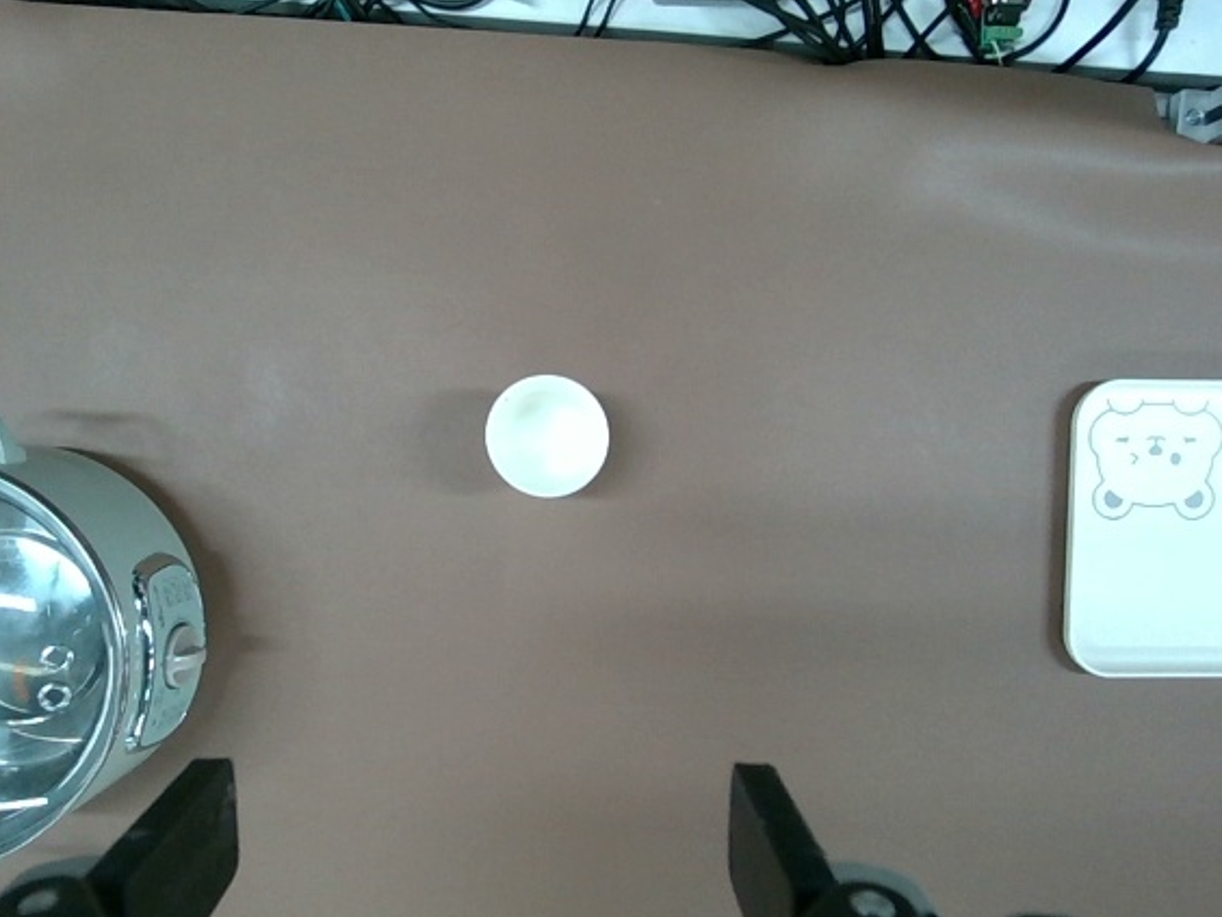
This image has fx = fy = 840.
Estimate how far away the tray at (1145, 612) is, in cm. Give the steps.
Physical span ≈ 22.2 cm
Opposite edges: (1141, 380), (1141, 677)
Span in the image = 677 - 380 = 297 px
Depth = focal length * physical span / span in the image = 840 * 22.2 / 297 = 62.8 cm
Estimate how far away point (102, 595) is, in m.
0.47
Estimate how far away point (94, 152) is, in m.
0.59
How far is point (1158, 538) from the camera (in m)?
0.62
